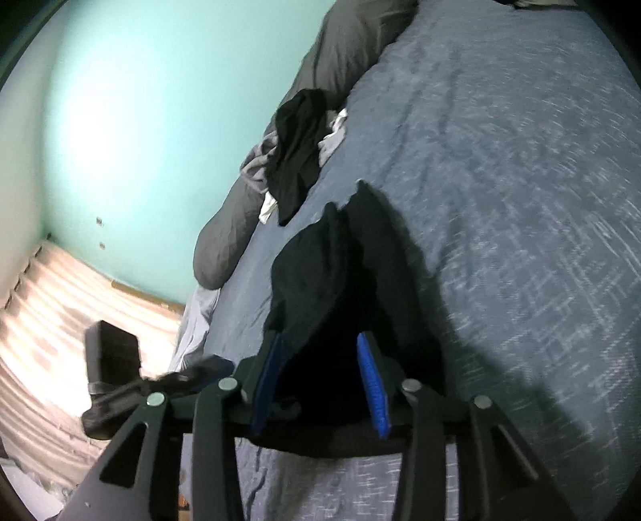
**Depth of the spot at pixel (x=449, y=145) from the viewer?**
Approx. 21 cm.

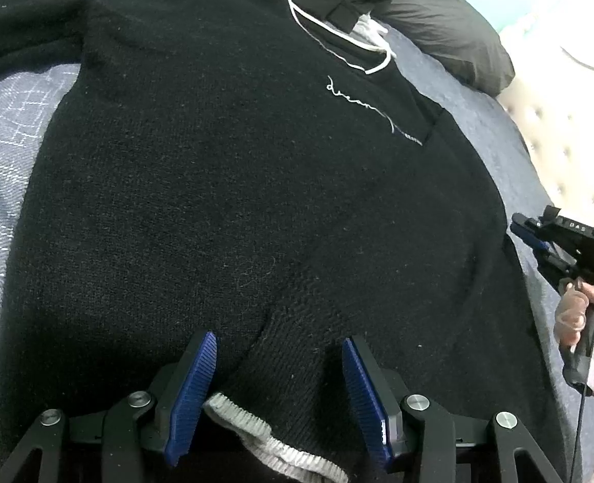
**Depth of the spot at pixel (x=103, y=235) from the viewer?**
Approx. 10 cm.

